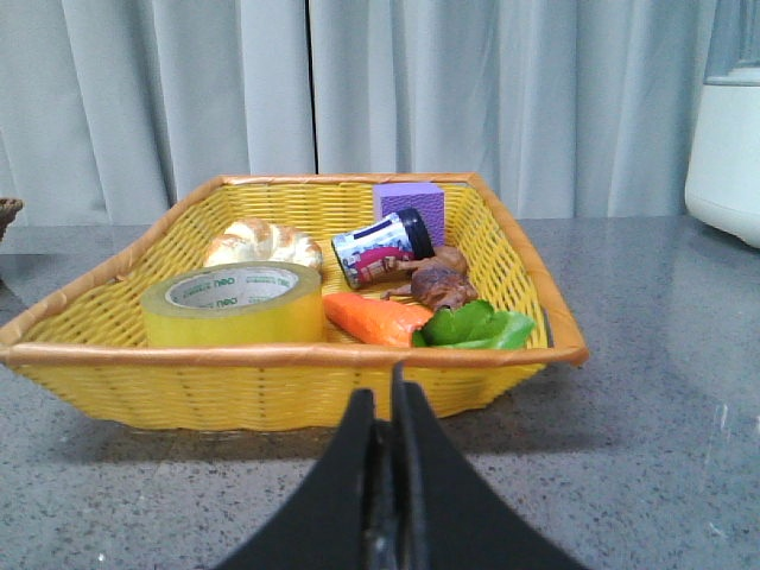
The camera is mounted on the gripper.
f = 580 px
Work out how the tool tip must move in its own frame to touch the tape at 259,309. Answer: Left 7.1 cm; down 6.5 cm; forward 20.3 cm.
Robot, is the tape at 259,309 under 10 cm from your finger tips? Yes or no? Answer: No.
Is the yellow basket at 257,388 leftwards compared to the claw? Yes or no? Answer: Yes.
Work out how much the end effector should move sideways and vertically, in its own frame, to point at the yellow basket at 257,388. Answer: Left 6.3 cm; down 8.5 cm.
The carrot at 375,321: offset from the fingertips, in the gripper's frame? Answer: Left 0.5 cm; down 8.5 cm; forward 23.1 cm.
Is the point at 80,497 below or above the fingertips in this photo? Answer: Below.
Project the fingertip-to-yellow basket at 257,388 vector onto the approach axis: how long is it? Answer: 15.2 cm.
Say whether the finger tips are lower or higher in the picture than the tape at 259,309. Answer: Lower.
